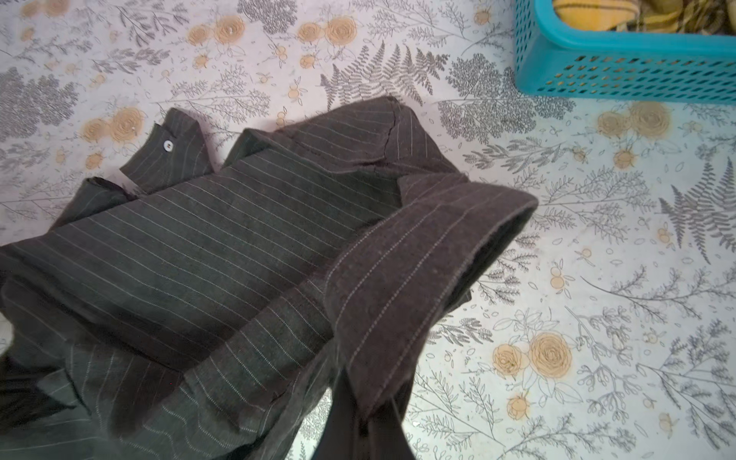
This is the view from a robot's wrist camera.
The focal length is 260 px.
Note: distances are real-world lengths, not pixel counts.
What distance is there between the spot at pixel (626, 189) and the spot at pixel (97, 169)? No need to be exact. 602 mm
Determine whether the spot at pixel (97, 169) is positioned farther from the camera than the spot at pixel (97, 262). yep
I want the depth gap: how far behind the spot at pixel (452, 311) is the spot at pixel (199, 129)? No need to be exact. 39 mm
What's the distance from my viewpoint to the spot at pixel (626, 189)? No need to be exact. 271 mm
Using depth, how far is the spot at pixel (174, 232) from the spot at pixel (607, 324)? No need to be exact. 447 mm
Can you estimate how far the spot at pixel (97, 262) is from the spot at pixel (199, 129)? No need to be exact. 168 mm
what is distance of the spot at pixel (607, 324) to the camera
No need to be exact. 250 mm
